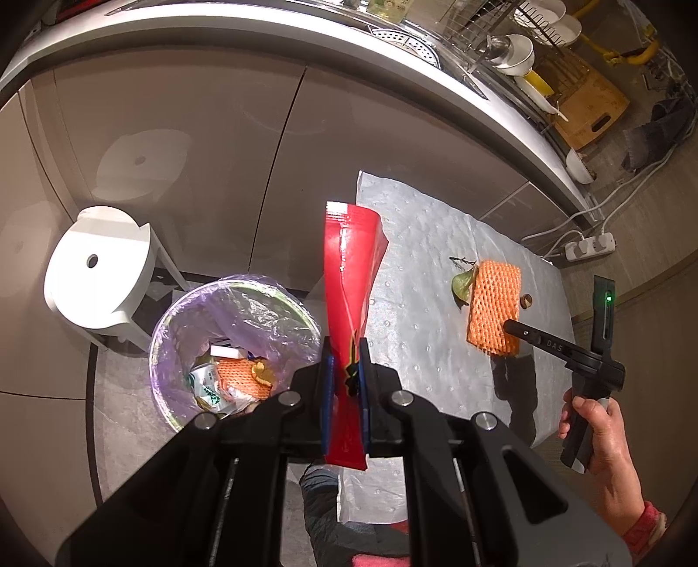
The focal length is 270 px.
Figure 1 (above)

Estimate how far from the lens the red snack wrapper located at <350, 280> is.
0.107 m
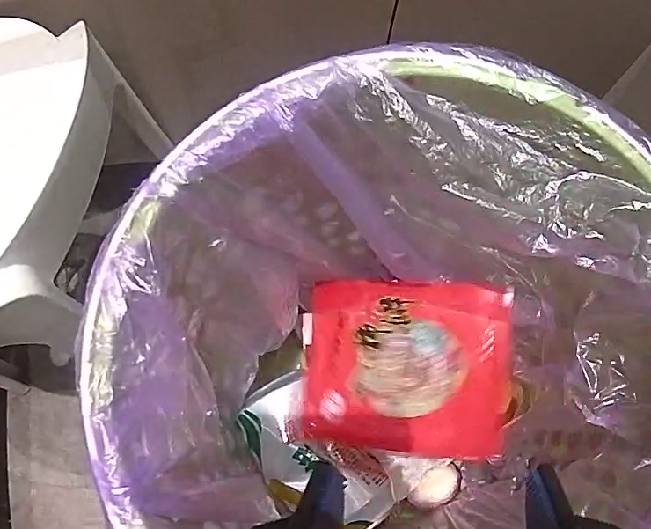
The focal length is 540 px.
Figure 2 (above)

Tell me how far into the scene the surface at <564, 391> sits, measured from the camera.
0.263 m
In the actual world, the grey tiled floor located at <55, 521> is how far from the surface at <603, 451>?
0.753 m
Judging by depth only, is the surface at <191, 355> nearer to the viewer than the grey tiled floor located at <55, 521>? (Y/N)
Y
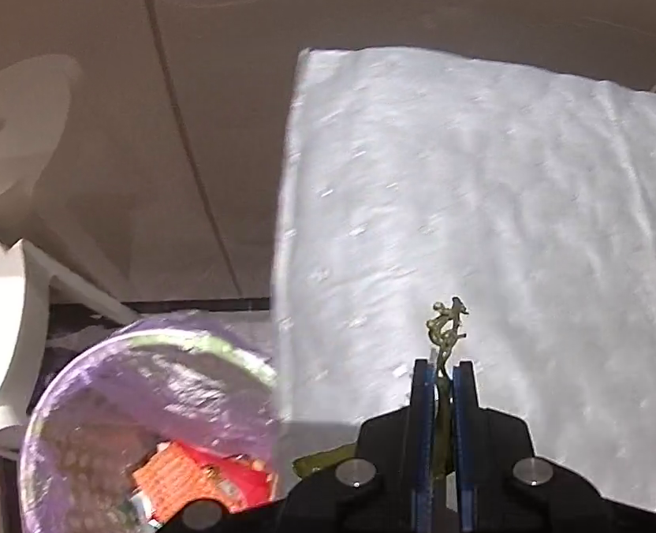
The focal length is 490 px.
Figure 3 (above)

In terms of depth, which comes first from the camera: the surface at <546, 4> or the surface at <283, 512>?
the surface at <283, 512>
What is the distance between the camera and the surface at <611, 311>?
0.212 m
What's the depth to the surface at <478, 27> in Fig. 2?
0.448 m
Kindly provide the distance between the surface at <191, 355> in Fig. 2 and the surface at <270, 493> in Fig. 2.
0.135 m
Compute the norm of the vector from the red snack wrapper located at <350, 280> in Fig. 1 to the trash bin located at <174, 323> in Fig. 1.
0.341 m
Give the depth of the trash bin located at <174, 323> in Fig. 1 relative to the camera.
0.332 m
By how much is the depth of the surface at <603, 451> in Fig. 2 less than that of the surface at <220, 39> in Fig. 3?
0.110 m
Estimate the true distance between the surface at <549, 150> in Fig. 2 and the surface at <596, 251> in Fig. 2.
0.049 m
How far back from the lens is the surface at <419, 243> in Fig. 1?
0.338 m
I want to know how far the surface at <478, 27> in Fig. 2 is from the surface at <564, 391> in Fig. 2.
0.341 m
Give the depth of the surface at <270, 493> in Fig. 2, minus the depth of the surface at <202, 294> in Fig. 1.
-0.052 m
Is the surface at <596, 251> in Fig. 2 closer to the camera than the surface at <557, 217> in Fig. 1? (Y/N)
Y
